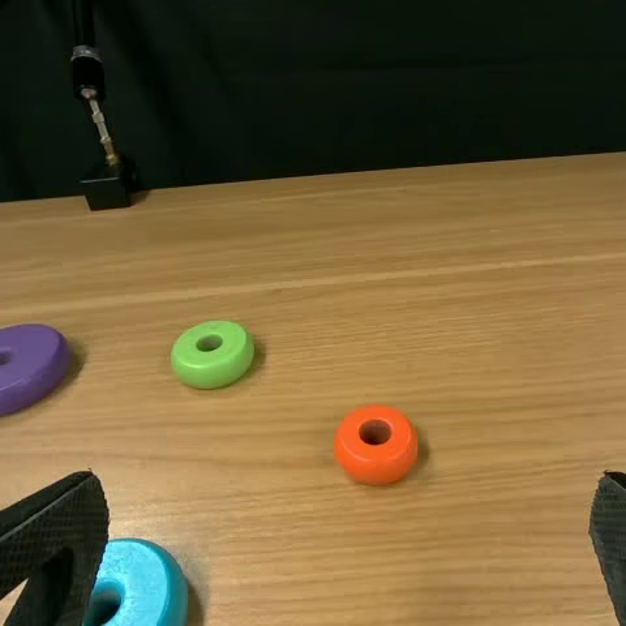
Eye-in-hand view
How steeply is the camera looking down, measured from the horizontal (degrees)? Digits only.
36
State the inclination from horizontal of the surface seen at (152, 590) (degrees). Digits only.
0
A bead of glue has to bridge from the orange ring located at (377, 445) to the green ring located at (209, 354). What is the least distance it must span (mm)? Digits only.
84
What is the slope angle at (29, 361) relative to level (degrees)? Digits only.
0
